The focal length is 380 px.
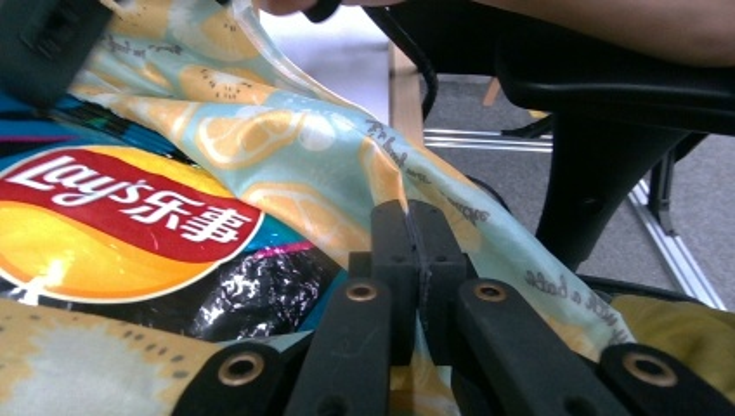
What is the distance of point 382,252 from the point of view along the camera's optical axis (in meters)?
0.084

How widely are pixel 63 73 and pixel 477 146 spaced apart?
125.1cm

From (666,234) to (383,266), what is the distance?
1.334 m

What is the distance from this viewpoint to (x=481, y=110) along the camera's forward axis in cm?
141.6

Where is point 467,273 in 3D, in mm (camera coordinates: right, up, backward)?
(23, -15, -85)

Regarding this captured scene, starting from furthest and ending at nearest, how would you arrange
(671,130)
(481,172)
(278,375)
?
1. (481,172)
2. (671,130)
3. (278,375)

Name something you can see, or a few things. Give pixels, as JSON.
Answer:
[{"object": "cloth", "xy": [347, 165]}, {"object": "chip bag", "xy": [129, 226]}]

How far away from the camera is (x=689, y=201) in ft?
3.899

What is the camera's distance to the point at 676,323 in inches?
10.20

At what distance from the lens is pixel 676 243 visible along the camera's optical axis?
1075 mm

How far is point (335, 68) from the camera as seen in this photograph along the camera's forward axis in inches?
10.56

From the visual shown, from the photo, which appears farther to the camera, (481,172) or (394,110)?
(481,172)

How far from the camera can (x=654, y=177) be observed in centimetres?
113.3

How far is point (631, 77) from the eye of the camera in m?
0.235

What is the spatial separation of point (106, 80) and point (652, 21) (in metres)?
0.323

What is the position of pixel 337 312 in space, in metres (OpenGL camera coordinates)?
(-0.005, -0.018, -0.065)

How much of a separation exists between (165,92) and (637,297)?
14.03 inches

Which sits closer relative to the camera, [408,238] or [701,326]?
[408,238]
